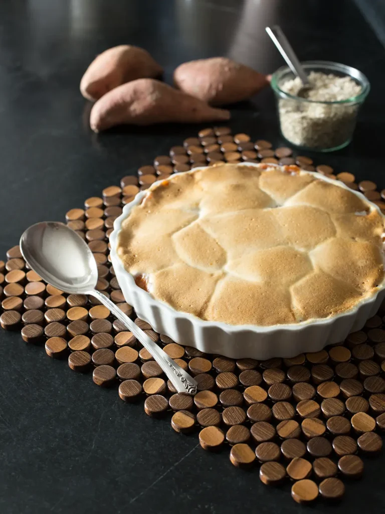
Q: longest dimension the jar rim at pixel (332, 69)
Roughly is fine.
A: Around 11 cm
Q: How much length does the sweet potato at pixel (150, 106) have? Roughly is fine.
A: Around 15 cm
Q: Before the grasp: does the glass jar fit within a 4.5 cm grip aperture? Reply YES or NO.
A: NO
